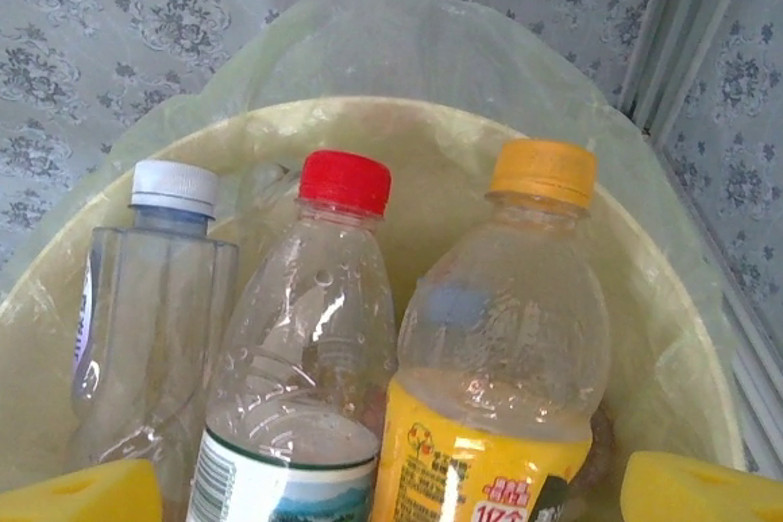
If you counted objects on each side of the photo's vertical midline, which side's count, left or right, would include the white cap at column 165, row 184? Left
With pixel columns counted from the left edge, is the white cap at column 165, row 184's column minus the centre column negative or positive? Negative
